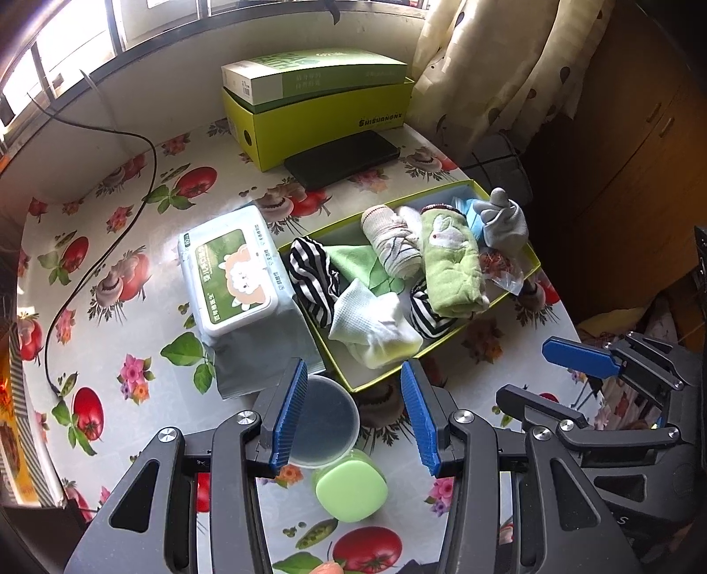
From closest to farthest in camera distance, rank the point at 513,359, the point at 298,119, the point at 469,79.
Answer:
the point at 513,359, the point at 298,119, the point at 469,79

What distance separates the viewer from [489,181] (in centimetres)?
60.9

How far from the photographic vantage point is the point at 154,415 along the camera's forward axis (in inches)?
8.18

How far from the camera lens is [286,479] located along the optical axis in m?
0.205

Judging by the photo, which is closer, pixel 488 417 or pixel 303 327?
pixel 303 327

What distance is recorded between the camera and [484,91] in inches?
13.97

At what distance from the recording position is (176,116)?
320 millimetres

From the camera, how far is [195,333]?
248 millimetres

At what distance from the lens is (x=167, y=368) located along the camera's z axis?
229 mm

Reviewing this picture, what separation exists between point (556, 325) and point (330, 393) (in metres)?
0.316

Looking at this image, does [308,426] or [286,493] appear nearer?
[308,426]

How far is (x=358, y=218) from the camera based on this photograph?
11.12 inches

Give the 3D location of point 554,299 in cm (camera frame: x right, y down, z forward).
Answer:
(28.5, 0.4, 30.5)

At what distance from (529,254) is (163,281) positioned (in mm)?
456

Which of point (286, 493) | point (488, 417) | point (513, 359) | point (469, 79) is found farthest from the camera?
point (469, 79)

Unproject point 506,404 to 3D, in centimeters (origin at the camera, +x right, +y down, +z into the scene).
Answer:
(8.6, 6.0, 12.4)

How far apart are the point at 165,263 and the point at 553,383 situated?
0.507 metres

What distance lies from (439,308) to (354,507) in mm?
177

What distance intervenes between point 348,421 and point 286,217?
24.2 centimetres

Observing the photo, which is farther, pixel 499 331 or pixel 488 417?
pixel 499 331

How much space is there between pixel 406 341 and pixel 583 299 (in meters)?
0.998

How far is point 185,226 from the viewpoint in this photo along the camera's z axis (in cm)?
29.6

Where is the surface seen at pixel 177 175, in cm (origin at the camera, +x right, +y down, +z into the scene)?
(-27.3, -19.0, 33.2)
